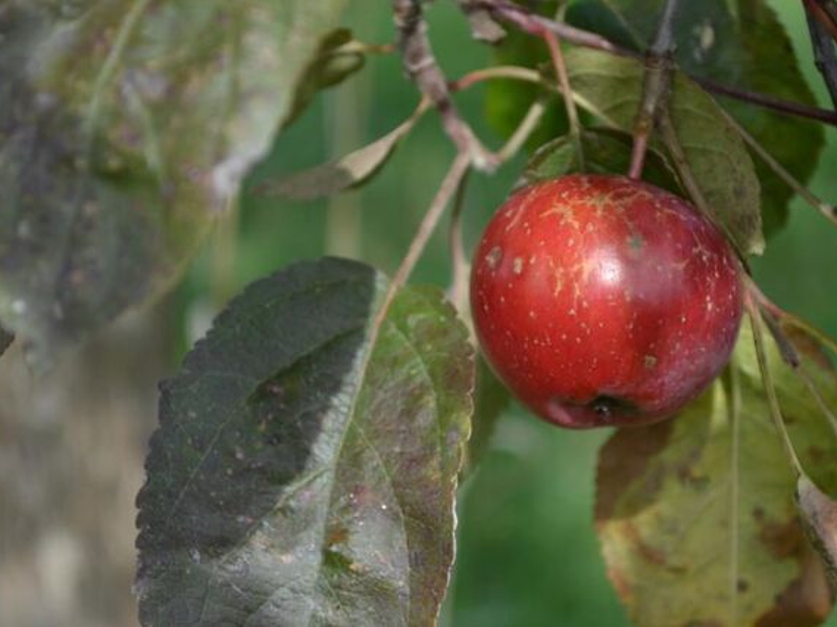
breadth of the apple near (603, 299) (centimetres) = 5.5
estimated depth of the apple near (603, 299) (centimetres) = 46.0
